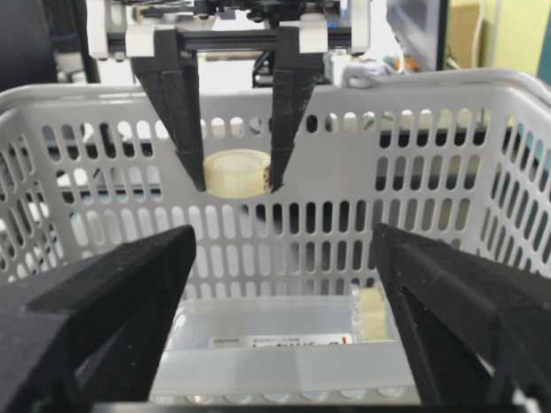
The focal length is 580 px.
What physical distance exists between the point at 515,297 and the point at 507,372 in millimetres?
12

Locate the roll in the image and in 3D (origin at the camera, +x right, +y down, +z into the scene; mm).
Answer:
(240, 171), at (-17, -17, 287)

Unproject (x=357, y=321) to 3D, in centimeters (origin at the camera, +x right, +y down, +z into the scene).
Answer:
(6.0, 8.4, 42.2)

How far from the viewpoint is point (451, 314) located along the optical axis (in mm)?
111

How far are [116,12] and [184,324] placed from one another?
0.248m

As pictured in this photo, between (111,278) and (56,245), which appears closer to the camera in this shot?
(111,278)

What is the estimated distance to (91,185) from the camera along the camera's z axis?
41.0 centimetres

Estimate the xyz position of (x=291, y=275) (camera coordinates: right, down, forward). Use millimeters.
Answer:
(13, 53, 441)

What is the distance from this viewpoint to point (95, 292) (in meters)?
0.099

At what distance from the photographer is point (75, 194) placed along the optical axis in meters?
0.417

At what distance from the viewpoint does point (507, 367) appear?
0.091 metres

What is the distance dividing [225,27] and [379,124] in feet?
0.504

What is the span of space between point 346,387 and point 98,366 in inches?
5.41

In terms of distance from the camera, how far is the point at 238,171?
287 mm

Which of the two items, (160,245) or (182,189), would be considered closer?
(160,245)

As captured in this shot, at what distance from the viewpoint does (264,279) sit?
1.453 ft

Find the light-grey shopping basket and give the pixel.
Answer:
(437, 156)

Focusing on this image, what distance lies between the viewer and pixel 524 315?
8.5cm

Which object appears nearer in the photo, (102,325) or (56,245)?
(102,325)
